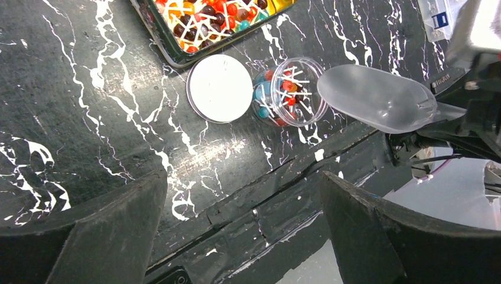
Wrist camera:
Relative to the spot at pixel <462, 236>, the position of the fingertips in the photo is higher.
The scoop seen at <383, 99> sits 19.7 cm from the gripper's fingertips.
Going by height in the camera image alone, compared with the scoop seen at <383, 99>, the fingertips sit lower.
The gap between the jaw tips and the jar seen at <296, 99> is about 23.9 cm.
